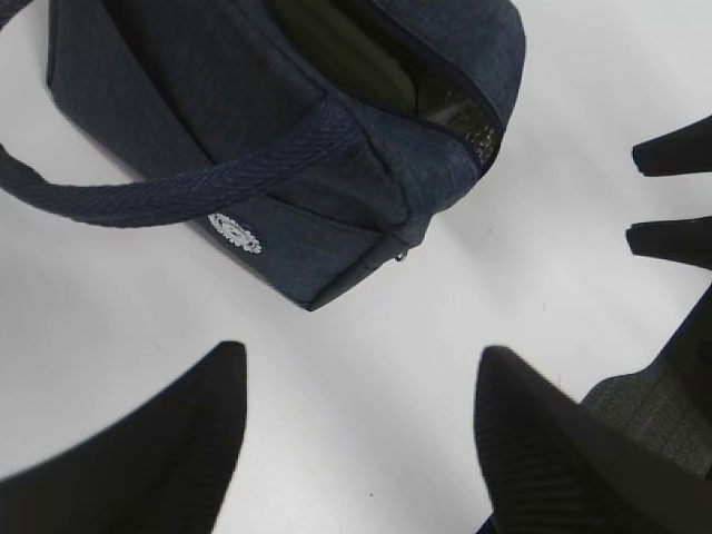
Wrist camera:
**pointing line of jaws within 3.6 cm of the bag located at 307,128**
no

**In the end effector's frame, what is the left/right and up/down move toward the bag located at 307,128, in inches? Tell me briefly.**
Go 0.7 in left and 2.0 in up.

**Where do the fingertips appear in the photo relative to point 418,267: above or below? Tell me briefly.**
The fingertips appear below point 418,267 in the photo.

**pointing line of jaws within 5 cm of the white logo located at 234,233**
no

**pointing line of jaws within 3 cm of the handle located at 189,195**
no

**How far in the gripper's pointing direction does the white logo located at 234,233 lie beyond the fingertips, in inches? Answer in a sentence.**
The forward offset of the white logo located at 234,233 from the gripper's fingertips along the gripper's pointing direction is 6.5 in.

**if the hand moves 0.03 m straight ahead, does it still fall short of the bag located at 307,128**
yes

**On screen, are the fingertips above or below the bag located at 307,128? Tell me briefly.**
The fingertips appear below the bag located at 307,128 in the shot.

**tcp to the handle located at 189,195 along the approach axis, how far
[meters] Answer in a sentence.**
The forward distance from the fingertips along the approach axis to the handle located at 189,195 is 0.046 m.

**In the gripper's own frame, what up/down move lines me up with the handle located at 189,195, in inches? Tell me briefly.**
Shift 1.3 in up.

